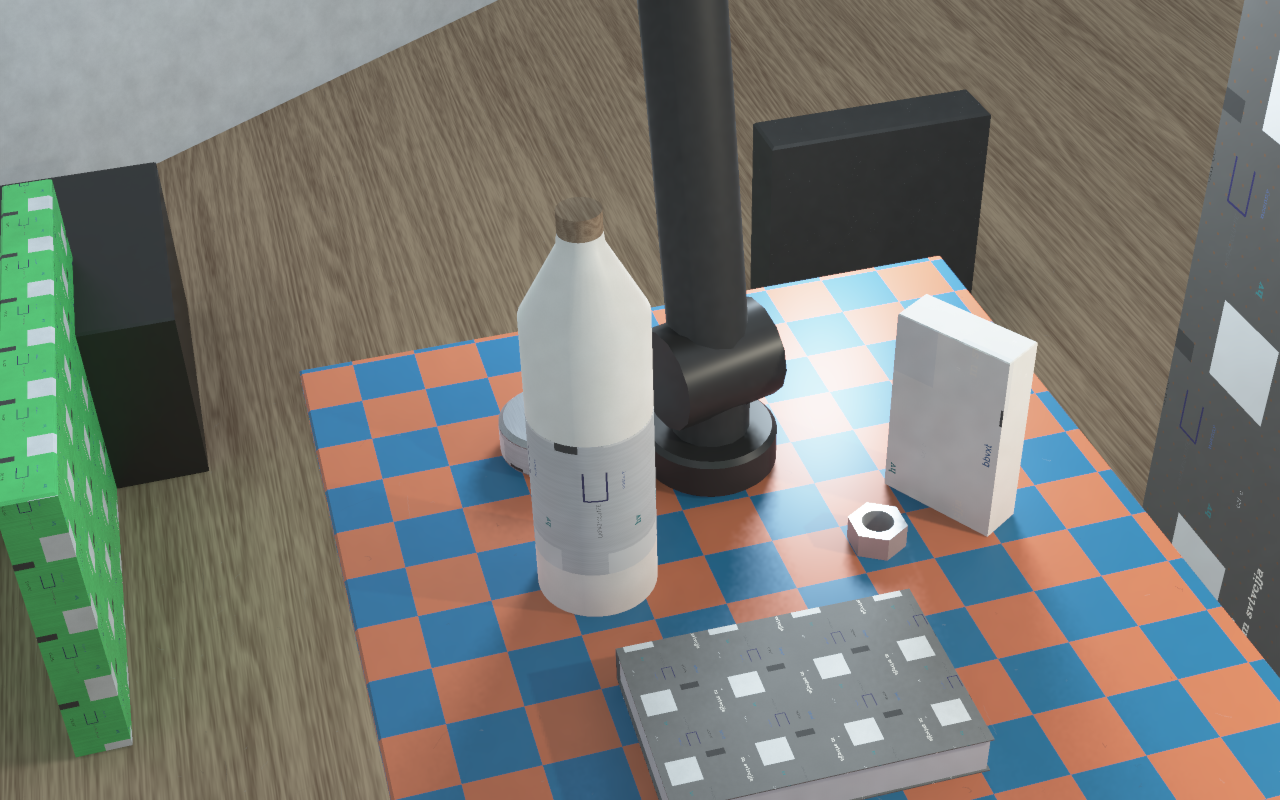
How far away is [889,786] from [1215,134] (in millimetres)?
2908

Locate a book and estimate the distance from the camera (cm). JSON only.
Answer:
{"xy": [803, 706], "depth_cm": 110.9}

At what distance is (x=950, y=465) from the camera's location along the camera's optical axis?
4.170ft

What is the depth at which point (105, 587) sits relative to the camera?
238.4 centimetres

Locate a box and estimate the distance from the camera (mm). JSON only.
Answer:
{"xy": [958, 412], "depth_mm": 1240}

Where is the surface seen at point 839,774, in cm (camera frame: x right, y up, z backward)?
(12.4, -23.3, -106.4)

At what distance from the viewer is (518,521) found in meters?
1.307

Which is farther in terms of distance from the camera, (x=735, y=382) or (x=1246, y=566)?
(x=1246, y=566)

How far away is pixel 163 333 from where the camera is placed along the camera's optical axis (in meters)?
2.652

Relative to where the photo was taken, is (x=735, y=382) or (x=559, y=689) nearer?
(x=559, y=689)

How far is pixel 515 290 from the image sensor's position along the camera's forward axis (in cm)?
324.3

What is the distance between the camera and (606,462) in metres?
1.139

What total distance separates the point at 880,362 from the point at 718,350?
24.3 cm

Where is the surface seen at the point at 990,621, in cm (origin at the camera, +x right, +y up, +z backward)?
(24.8, -15.7, -120.9)

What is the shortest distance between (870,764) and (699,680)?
0.421 ft

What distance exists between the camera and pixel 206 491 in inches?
109.81

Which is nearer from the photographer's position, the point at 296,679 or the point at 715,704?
the point at 715,704

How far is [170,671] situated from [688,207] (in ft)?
5.051

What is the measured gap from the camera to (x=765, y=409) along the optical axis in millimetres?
1355
